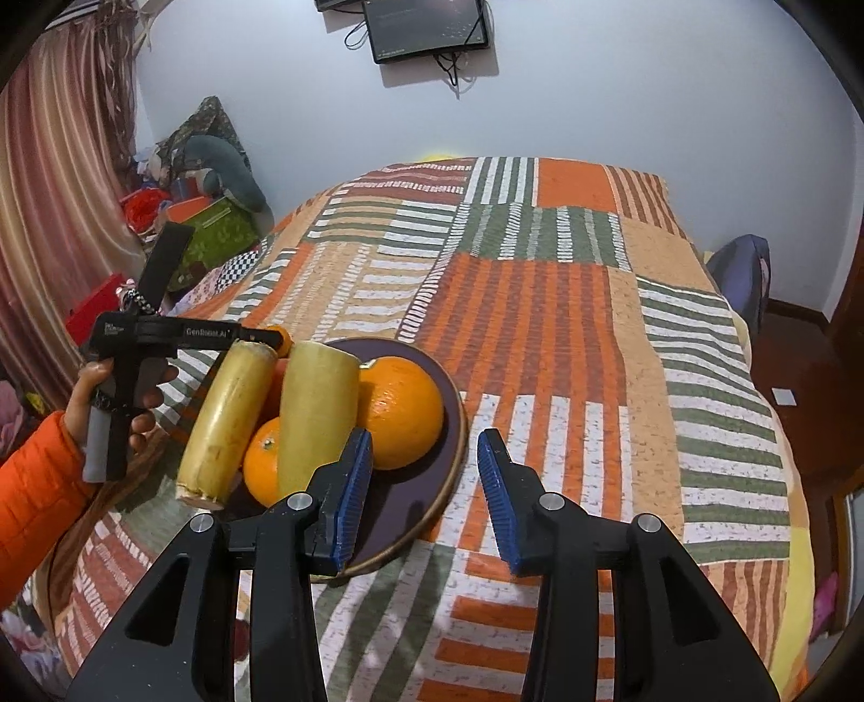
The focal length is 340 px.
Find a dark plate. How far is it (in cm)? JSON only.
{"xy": [403, 500], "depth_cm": 17.2}
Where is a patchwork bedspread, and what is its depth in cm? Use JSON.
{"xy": [580, 328], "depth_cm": 26.0}
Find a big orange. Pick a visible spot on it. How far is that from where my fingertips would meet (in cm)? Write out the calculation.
Where the fingertips would meet: pixel (425, 450), depth ≈ 12.9 cm
Big orange: pixel (400, 408), depth ≈ 17.0 cm
Forward = object depth − fingertip depth = 17.0 − 12.9 = 4.1 cm
Right of the fingertips ≈ -1.2 cm
Down from the fingertips ≈ -1.1 cm
Straight-line distance = √(forward² + right² + down²) = √(4.1² + (-1.2)² + (-1.1)²) = 4.4 cm
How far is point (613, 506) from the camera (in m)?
0.146
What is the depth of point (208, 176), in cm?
110.9
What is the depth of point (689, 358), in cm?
21.0
